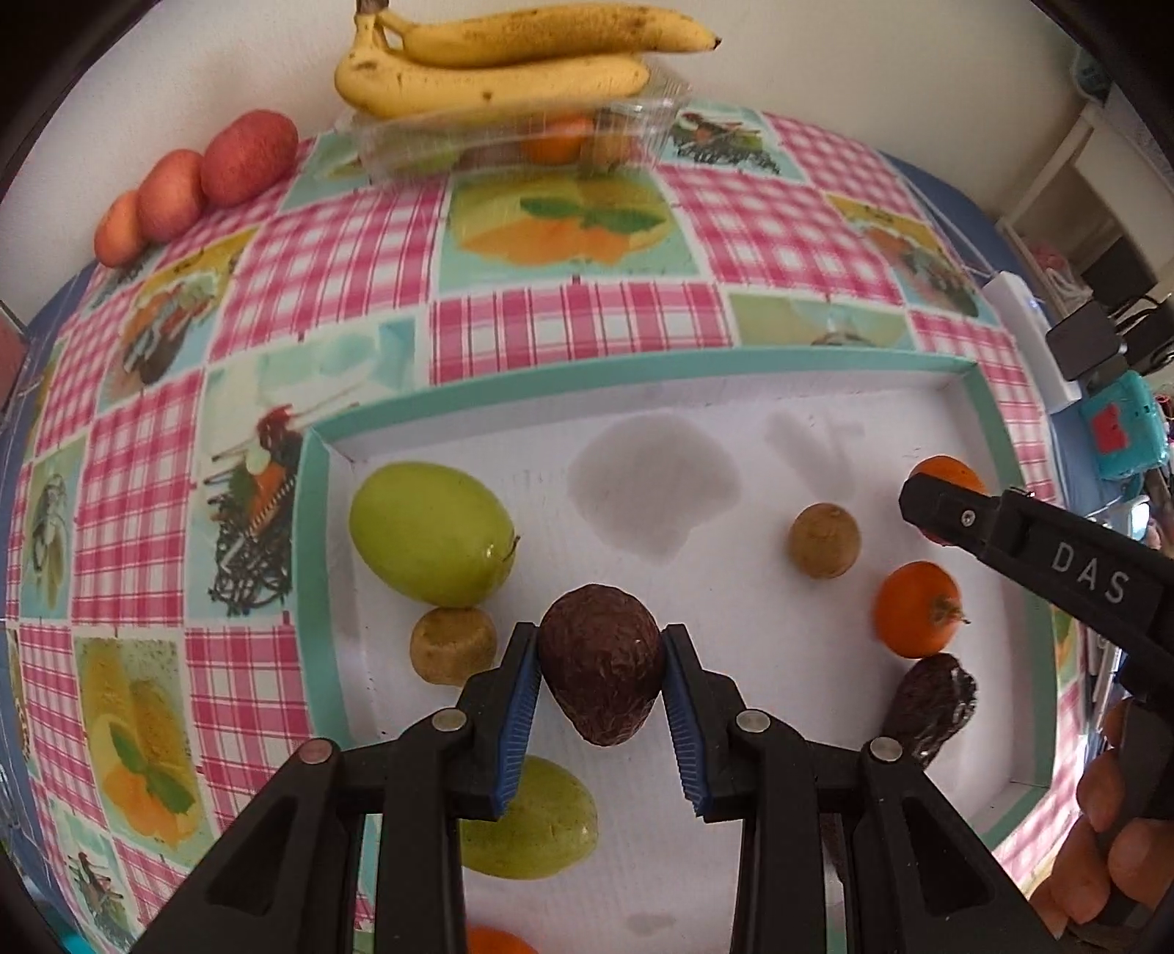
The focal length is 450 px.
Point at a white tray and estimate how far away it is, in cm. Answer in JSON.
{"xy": [734, 410], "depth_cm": 16.5}
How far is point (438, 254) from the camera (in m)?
0.171
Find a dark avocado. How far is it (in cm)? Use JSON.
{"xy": [600, 664], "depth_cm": 10.1}
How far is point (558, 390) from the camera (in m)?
0.143
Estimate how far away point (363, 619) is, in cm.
13.5
